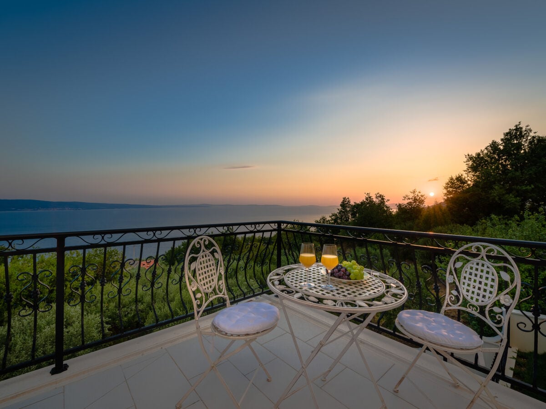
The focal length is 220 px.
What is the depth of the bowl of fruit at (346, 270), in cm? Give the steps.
Edges: (330, 275), (366, 275)
Actual span ≈ 24.9 cm
Span in the image = 366 − 330 = 36 px
Depth = focal length × actual span / span in the image = 220 × 24.9 / 36 = 152.2 cm
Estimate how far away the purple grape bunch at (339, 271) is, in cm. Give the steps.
Edges: (330, 273), (350, 273)
Actual span ≈ 14.0 cm
Span in the image = 350 − 330 = 20 px
Depth = focal length × actual span / span in the image = 220 × 14.0 / 20 = 154.0 cm
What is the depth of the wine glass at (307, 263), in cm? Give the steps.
Edges: (307, 242), (307, 287)
Actual span ≈ 32.1 cm
Span in the image = 287 − 242 = 45 px
Depth = focal length × actual span / span in the image = 220 × 32.1 / 45 = 156.9 cm
